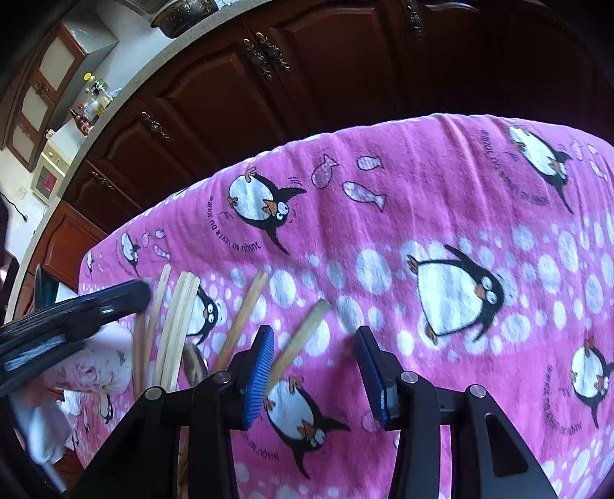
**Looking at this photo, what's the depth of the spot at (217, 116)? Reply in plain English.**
Depth: 57.2 cm.

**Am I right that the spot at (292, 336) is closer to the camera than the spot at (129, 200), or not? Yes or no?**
yes

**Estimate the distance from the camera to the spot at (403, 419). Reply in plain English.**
About 6.2 cm from the camera.

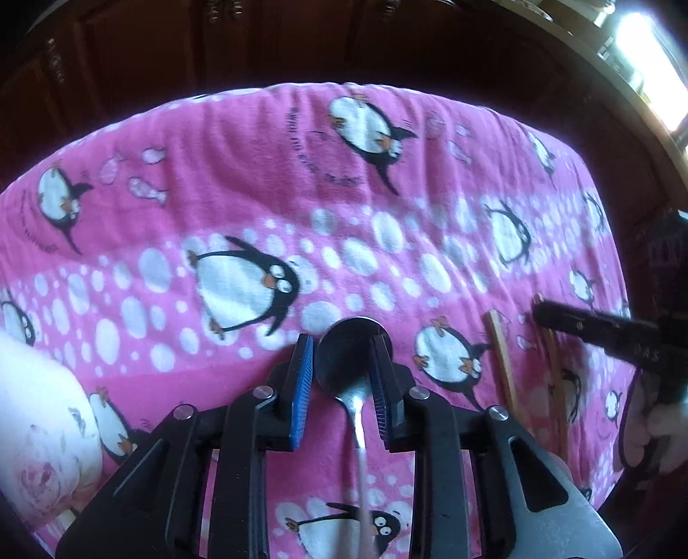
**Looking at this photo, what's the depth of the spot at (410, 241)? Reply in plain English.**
Depth: 15.4 cm.

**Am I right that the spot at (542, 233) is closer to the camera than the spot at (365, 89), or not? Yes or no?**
no

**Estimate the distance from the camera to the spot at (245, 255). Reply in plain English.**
About 12.8 cm from the camera.

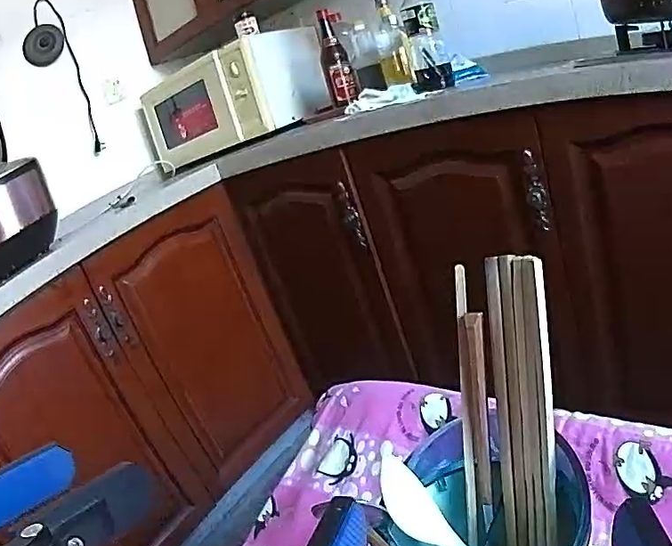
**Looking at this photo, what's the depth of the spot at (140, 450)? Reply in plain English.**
Depth: 114.1 cm.

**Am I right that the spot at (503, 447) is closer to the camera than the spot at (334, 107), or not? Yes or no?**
yes

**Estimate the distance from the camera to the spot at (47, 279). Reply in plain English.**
About 101.3 cm from the camera.

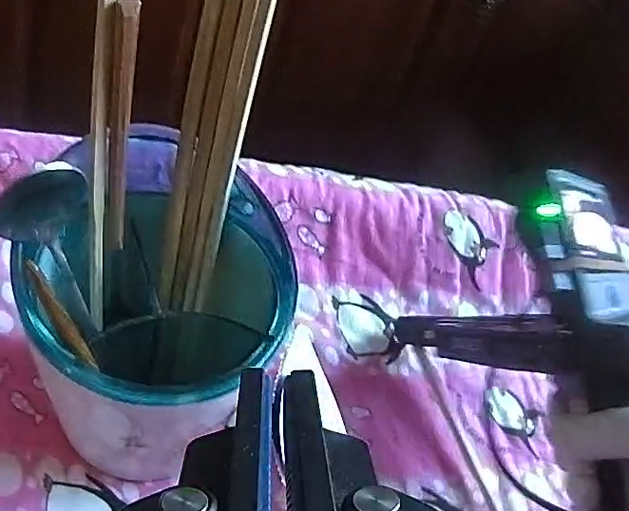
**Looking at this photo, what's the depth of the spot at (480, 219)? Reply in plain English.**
Depth: 44.8 cm.

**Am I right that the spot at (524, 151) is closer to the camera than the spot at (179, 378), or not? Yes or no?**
no

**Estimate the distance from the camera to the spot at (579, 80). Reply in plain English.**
About 114.0 cm from the camera.

